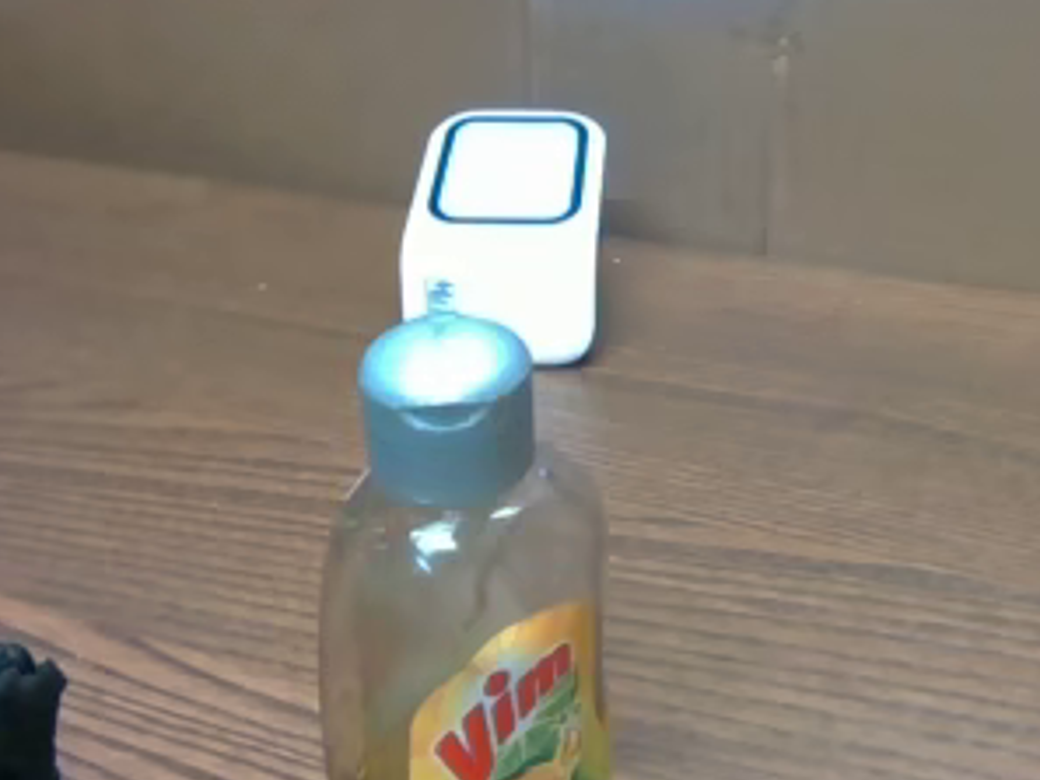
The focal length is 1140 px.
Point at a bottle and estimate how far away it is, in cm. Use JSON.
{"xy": [467, 718], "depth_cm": 21.9}
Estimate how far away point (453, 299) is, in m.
0.52
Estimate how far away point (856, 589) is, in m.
0.39
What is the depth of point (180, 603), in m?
0.38
